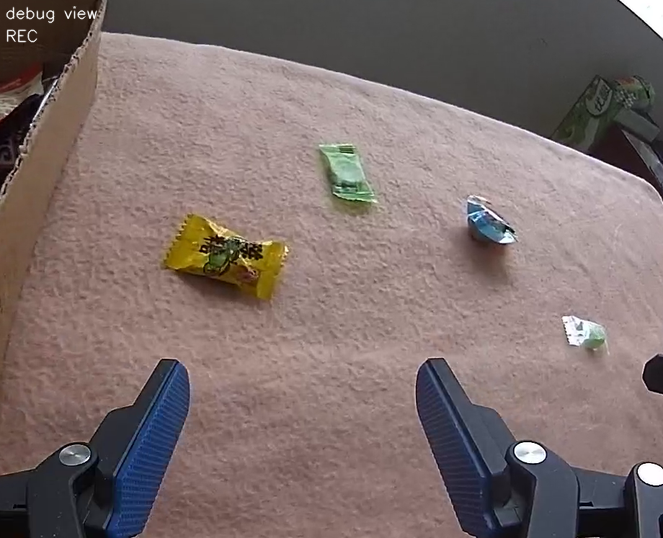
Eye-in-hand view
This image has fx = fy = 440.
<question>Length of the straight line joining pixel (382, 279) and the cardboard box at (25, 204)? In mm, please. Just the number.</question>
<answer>161</answer>
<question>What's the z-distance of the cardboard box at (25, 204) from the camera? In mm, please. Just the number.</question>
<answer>124</answer>
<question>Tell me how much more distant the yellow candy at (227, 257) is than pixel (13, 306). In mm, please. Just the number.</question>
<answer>50</answer>
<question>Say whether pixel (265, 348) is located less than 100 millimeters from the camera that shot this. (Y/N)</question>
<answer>N</answer>
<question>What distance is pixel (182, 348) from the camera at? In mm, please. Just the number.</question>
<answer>159</answer>
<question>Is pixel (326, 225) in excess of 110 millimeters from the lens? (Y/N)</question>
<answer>Y</answer>
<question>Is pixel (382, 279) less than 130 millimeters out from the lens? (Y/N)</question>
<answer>N</answer>
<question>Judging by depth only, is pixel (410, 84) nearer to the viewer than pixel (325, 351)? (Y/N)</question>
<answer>N</answer>
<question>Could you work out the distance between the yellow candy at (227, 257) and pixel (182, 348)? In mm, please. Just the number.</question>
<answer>43</answer>
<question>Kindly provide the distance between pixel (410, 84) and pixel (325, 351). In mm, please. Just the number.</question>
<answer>761</answer>
